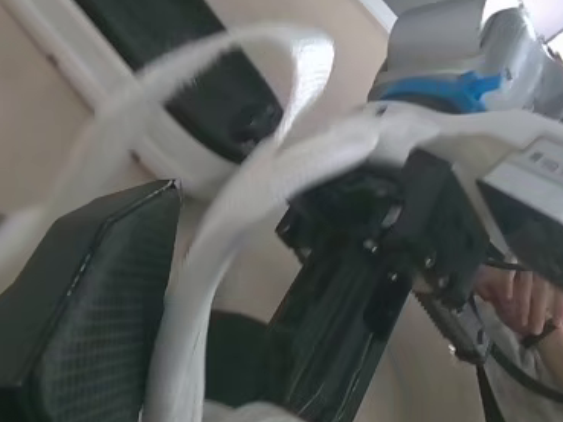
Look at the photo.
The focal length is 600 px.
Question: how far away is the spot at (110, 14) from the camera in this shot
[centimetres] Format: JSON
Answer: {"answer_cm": 20.6}

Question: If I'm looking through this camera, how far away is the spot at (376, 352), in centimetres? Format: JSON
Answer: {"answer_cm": 18.1}

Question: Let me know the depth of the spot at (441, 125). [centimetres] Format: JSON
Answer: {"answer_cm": 17.8}

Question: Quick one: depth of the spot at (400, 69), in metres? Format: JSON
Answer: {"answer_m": 0.236}

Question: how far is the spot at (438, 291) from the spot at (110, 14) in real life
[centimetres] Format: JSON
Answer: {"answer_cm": 14.1}

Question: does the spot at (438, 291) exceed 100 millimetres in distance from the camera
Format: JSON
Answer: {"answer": true}

